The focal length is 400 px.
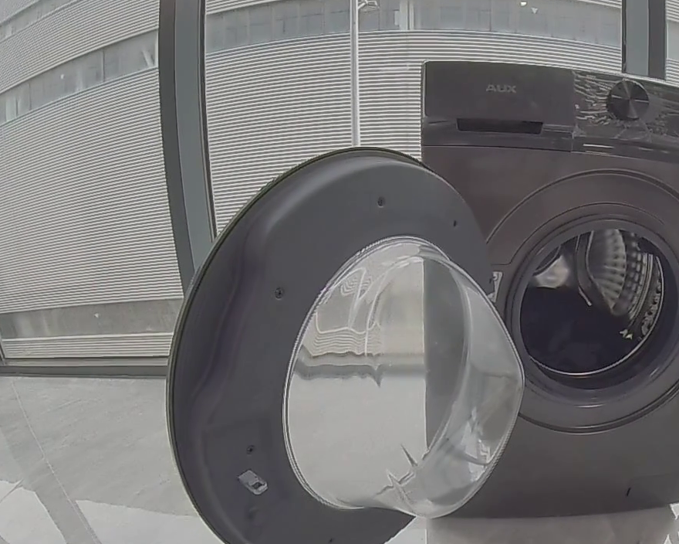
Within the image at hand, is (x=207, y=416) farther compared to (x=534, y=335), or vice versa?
(x=534, y=335)

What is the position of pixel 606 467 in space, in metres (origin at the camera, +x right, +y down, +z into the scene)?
(0.504, 0.367, 0.590)

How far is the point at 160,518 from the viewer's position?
80.9cm

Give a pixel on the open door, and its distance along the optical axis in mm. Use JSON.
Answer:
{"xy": [342, 356], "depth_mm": 338}

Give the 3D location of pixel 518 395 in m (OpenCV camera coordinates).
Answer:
(0.205, 0.139, 0.413)

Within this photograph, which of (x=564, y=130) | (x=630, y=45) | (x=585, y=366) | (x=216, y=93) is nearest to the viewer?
(x=564, y=130)

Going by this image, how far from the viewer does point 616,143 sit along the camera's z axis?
0.48 meters

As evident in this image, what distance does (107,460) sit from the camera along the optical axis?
1051 mm

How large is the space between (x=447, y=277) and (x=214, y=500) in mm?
305

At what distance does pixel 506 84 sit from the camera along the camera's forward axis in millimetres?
507

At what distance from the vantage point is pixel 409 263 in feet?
1.28

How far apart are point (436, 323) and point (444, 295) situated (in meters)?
0.03

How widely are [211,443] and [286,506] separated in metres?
0.10

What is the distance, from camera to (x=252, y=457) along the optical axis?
0.963ft

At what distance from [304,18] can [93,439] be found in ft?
4.90

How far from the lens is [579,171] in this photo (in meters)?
0.51

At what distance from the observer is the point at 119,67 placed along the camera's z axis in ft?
4.63

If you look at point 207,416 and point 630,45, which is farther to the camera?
point 630,45
